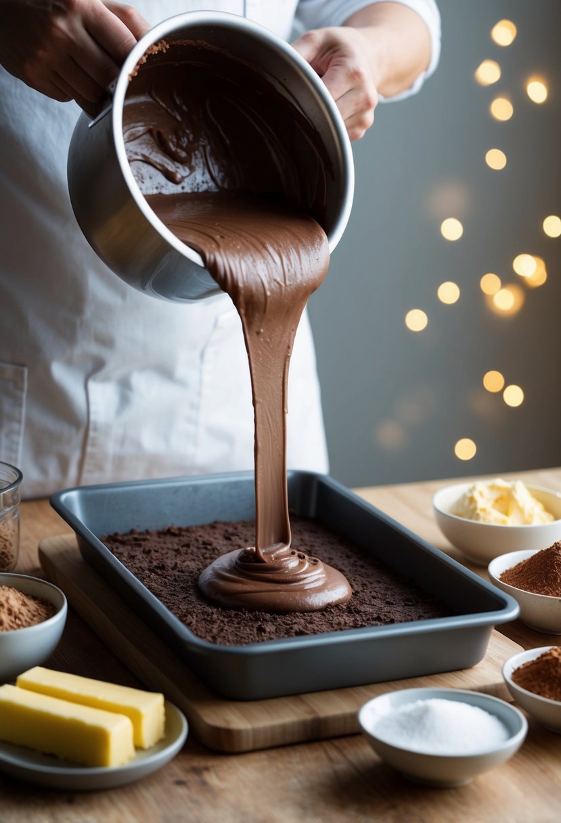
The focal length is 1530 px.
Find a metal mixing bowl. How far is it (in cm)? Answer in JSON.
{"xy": [122, 191], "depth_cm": 95.2}
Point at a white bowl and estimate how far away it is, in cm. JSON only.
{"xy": [442, 762], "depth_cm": 85.8}
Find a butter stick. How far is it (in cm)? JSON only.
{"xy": [103, 698], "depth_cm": 89.7}
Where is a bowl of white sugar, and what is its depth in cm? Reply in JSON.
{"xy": [442, 732], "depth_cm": 87.8}
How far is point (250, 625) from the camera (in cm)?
101.5
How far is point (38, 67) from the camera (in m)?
1.031
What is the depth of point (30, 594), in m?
1.014
